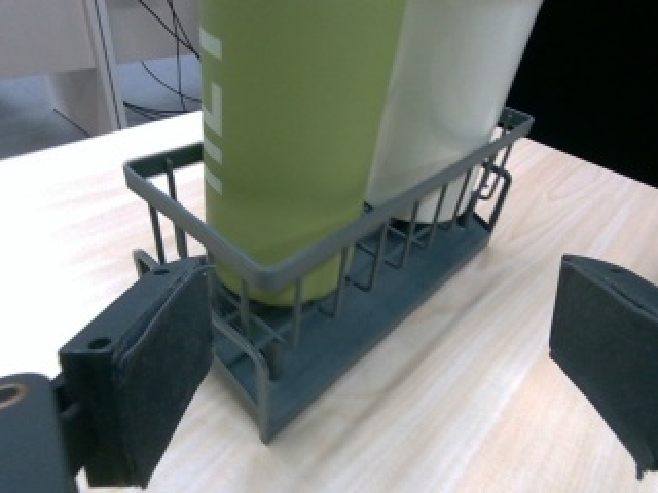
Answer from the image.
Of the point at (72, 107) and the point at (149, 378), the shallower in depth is the point at (149, 378).
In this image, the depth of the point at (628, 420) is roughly 0.072 meters.
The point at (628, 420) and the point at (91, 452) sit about 0.085 meters from each other.
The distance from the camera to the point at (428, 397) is 0.233 meters.
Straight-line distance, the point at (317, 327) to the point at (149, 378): 0.166 meters.
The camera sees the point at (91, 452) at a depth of 0.067 meters.
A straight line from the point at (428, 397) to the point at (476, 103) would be 0.155 meters long.
